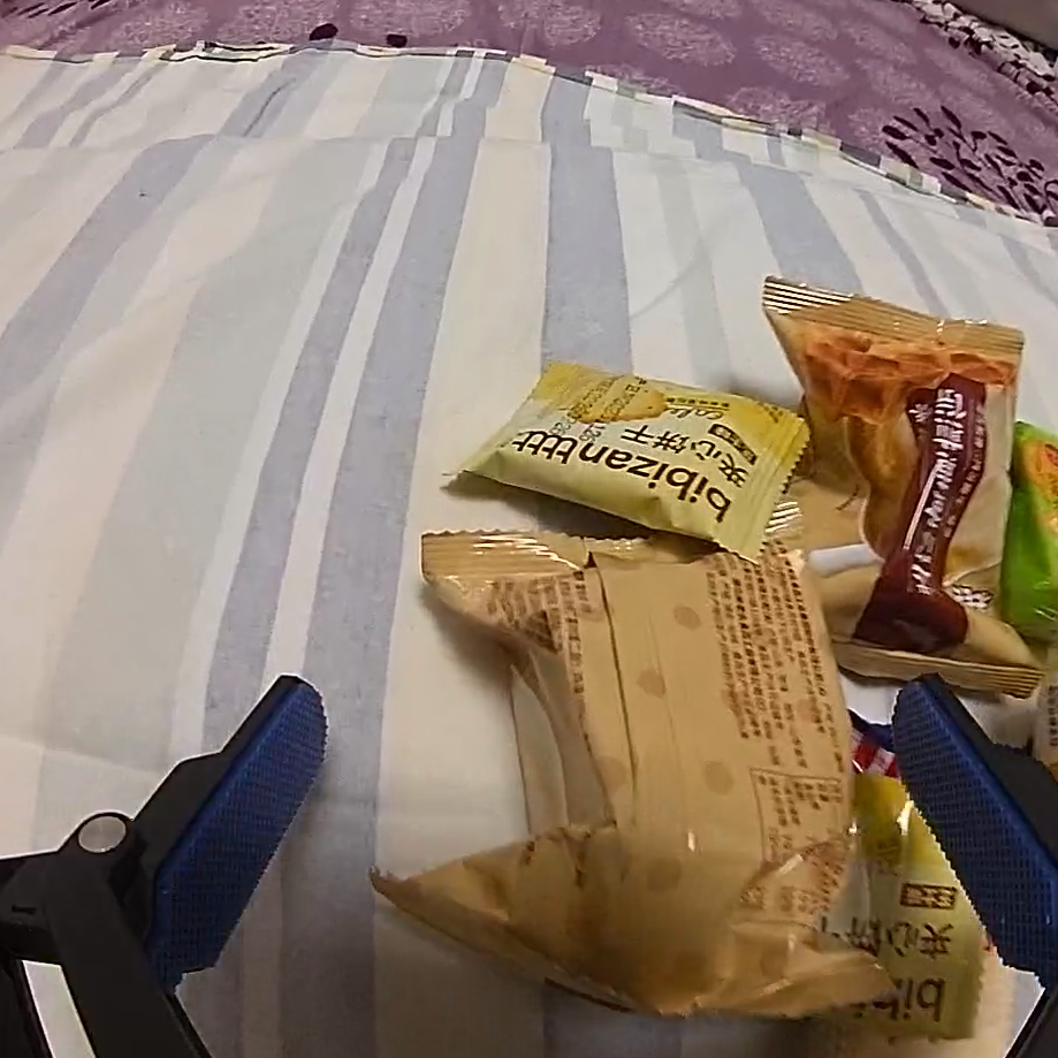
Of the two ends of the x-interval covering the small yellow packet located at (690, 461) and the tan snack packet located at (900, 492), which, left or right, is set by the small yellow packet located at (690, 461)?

Left.

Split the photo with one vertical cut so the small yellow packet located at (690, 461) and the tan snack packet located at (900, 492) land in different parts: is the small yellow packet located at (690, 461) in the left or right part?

Left.

